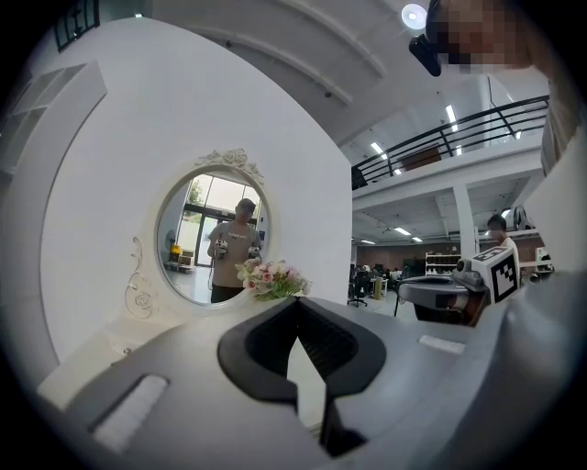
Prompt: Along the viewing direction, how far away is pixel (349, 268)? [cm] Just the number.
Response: 94.7

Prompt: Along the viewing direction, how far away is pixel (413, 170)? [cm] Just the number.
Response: 185.2

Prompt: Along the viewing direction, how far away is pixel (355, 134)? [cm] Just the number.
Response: 358.6

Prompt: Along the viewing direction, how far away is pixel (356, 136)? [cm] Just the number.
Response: 367.3

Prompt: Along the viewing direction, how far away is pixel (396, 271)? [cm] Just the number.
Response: 522.3

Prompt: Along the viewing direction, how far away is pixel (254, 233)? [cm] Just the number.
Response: 58.4

